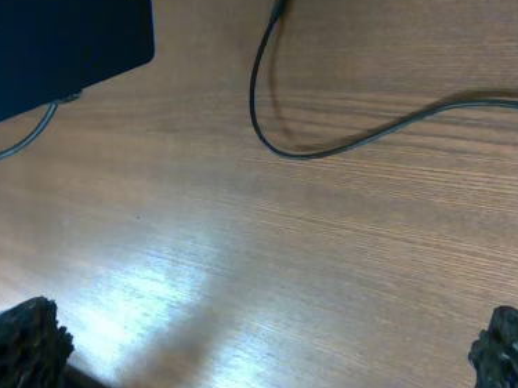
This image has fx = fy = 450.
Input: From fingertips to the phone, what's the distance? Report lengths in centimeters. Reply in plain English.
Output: It's 19.6 cm.
